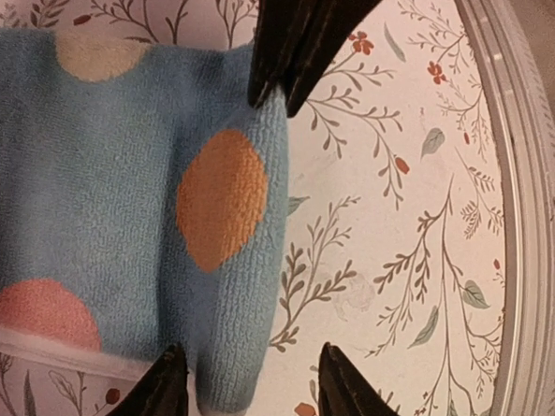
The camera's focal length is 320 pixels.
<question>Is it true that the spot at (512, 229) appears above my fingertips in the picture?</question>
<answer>Yes.</answer>
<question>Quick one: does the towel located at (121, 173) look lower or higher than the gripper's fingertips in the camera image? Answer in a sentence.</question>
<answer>The towel located at (121, 173) is higher in the camera image.</answer>
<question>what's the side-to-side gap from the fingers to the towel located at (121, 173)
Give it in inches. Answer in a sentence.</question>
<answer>The side-to-side move that centers the gripper on the towel located at (121, 173) is 2.0 inches left.</answer>
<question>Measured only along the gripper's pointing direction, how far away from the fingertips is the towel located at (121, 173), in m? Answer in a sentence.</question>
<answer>Looking down the gripper's axis, the fingertips are behind the towel located at (121, 173) by 0.043 metres.</answer>
